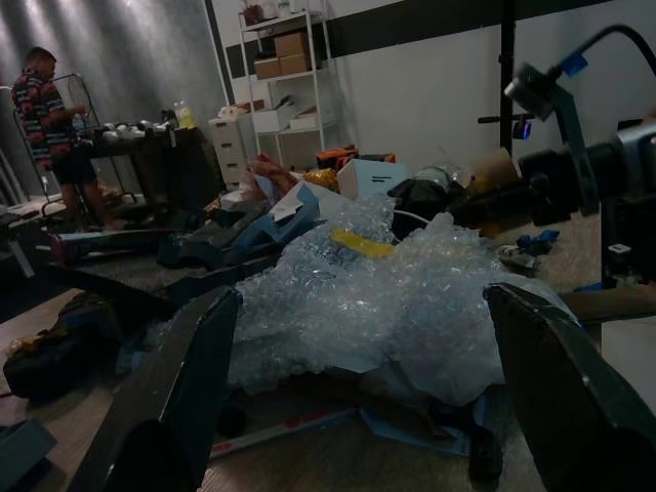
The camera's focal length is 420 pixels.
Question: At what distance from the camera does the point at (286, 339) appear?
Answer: approximately 27.3 cm

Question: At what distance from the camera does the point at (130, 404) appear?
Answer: approximately 6.7 cm

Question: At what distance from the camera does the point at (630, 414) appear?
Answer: approximately 6.4 cm

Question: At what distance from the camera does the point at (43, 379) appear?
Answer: approximately 39.1 cm

